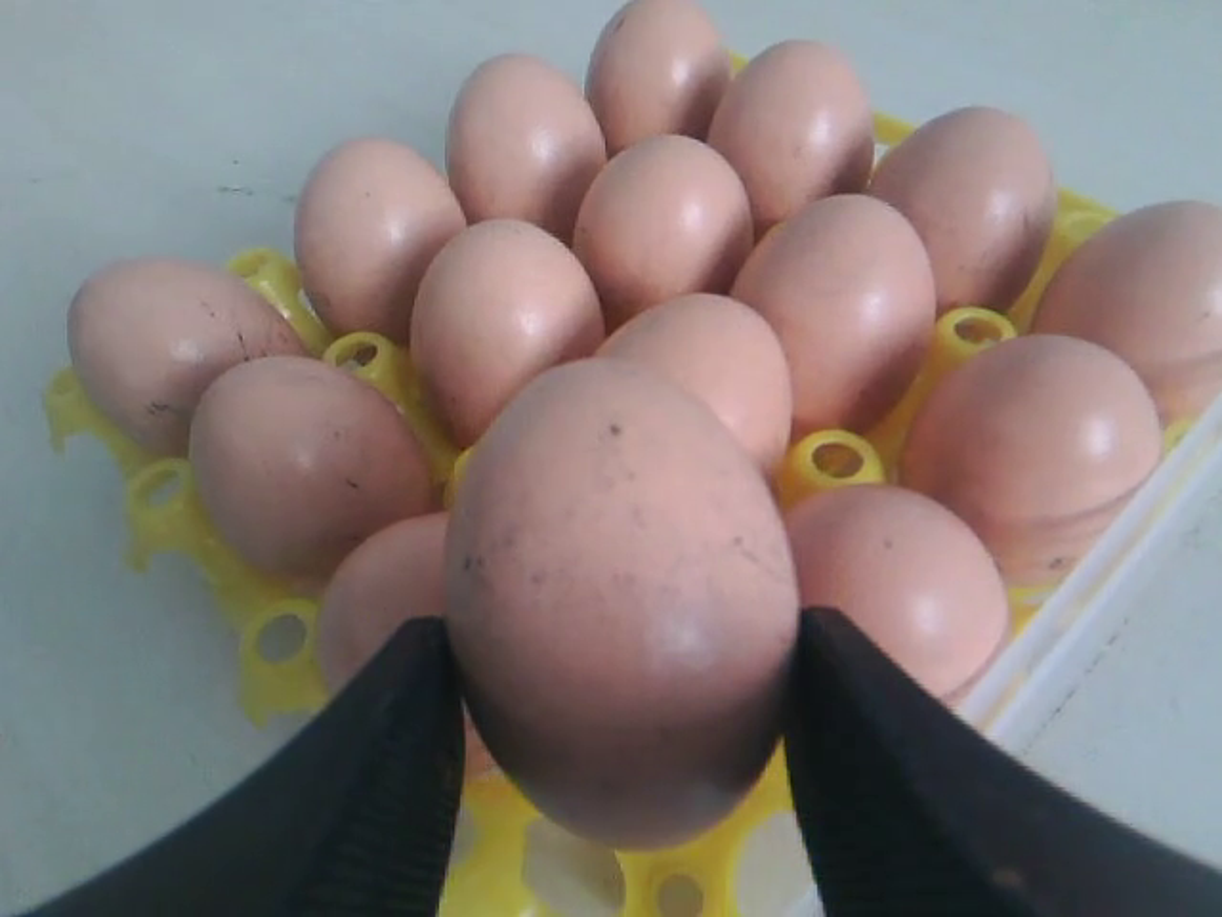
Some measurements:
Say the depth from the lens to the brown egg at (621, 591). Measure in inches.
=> 3.8 in.
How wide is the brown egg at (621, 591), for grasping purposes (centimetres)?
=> 3.9 cm.
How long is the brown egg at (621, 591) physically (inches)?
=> 2.2 in.
